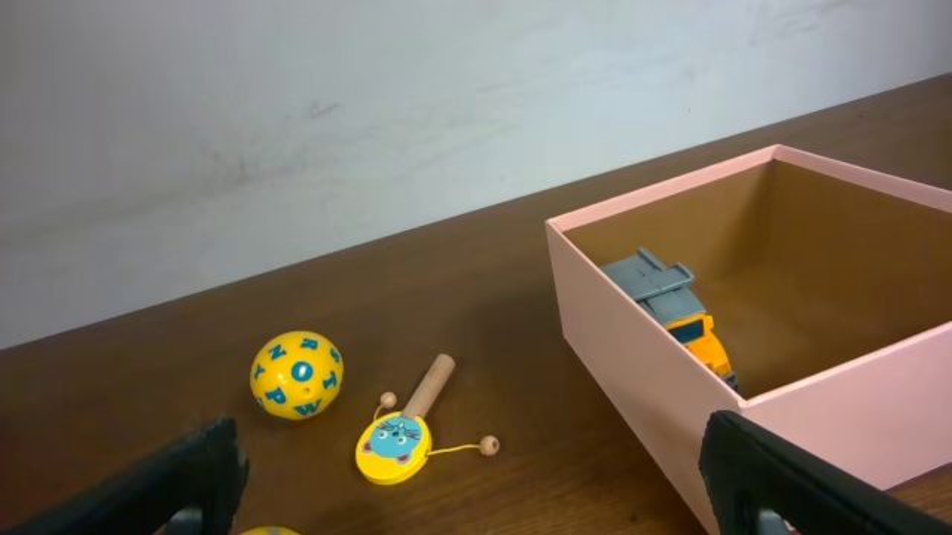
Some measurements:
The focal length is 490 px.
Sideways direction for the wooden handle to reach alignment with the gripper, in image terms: right.
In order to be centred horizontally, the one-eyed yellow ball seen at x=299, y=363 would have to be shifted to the right.
